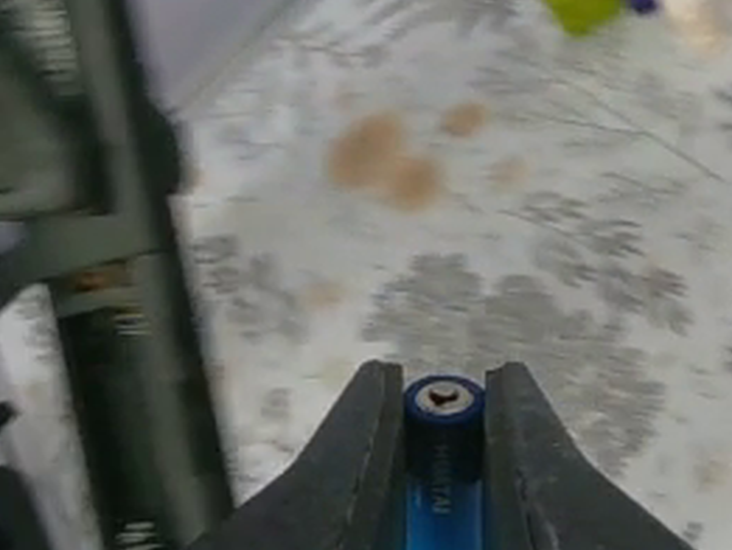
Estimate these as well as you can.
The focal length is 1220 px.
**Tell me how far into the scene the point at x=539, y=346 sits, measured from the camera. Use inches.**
19.1 in

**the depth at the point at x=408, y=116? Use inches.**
23.3 in

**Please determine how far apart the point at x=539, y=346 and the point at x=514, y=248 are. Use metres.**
0.051 m

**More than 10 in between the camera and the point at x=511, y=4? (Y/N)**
Y

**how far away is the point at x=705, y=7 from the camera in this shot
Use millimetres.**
493 mm

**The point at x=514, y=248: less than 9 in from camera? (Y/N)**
N

